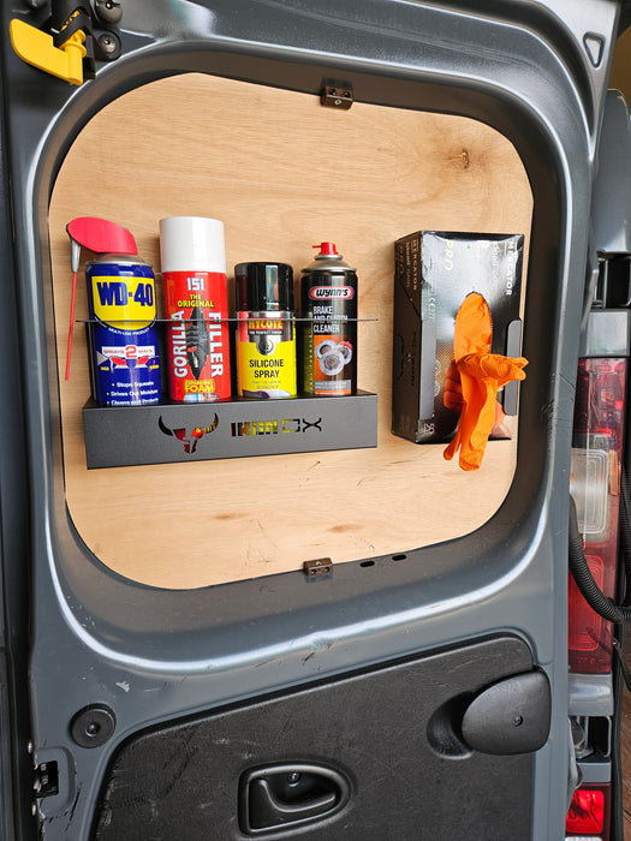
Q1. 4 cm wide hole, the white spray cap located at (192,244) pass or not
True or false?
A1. false

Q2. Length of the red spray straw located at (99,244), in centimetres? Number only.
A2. 15

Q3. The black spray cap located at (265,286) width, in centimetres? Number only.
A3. 6

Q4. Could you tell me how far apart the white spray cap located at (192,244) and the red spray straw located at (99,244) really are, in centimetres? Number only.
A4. 8

